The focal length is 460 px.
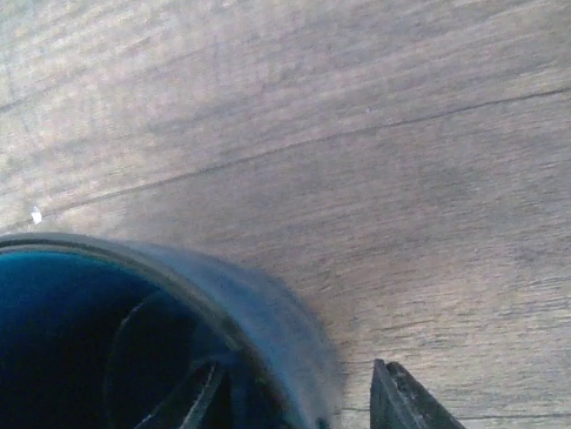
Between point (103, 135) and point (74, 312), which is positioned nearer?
point (74, 312)

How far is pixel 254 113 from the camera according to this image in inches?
6.54

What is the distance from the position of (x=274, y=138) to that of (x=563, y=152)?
94 mm

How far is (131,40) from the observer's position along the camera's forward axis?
183 millimetres

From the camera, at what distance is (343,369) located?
0.474 ft

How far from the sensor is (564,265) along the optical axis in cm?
13.6

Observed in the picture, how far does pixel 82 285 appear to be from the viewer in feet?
0.40

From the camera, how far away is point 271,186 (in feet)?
0.53

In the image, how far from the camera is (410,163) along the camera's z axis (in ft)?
0.49

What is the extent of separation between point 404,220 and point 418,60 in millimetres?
55

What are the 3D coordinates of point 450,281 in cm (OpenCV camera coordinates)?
(5.2, 2.1, 14.2)

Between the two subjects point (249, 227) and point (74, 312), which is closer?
point (74, 312)

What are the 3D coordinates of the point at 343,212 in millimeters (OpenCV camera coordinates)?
(19, -1, 153)

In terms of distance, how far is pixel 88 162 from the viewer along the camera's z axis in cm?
17.8

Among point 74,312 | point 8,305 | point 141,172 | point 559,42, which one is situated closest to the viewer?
point 8,305

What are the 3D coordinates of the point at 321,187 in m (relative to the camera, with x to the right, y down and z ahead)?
(0.012, -0.009, 0.156)

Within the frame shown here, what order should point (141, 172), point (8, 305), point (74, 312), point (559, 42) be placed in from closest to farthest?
point (8, 305) → point (74, 312) → point (559, 42) → point (141, 172)

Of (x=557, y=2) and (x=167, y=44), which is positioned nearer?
(x=557, y=2)

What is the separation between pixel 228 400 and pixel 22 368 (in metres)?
0.07

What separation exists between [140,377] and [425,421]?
10.9 cm

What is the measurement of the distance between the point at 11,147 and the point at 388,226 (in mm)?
153

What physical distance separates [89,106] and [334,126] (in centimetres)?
9.7

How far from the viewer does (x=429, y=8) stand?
15.8 cm
